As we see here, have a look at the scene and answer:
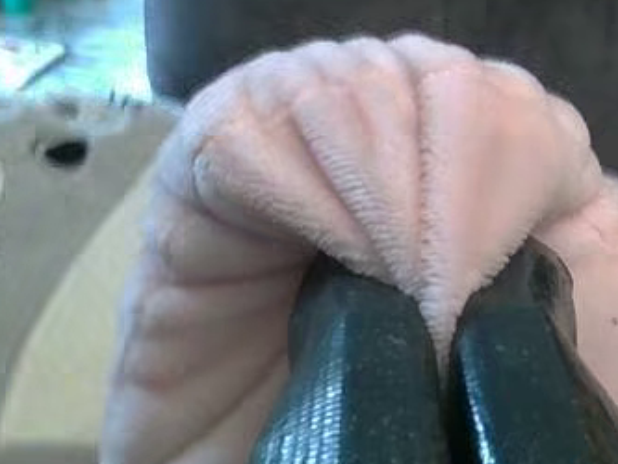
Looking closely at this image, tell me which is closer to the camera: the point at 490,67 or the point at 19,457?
the point at 490,67

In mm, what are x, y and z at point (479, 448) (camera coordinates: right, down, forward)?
(14, 17, 60)

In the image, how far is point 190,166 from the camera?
0.097 m

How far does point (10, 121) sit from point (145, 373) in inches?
14.00

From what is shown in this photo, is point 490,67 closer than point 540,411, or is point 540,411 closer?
point 540,411

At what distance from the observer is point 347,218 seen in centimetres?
8.2

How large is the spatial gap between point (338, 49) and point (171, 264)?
0.037m

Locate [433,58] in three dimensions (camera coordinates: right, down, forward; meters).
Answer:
(0.016, -0.023, 0.096)

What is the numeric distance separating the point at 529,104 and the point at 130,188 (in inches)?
14.36

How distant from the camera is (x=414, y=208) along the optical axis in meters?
0.080

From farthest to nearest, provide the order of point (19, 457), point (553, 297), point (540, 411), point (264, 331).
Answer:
point (19, 457) → point (264, 331) → point (553, 297) → point (540, 411)

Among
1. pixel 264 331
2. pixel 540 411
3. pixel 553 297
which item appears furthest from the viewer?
pixel 264 331

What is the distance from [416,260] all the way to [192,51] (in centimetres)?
66.1

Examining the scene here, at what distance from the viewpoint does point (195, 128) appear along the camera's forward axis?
0.316 feet

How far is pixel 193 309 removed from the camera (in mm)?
109

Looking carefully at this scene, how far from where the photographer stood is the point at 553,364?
0.064 m

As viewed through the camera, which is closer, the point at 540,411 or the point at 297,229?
the point at 540,411

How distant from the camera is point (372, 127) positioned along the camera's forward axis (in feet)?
0.282

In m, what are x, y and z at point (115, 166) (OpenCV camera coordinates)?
(-0.112, -0.039, 0.447)

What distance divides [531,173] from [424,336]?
34mm

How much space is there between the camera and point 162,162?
106 millimetres

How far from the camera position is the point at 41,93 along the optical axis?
48.6 centimetres
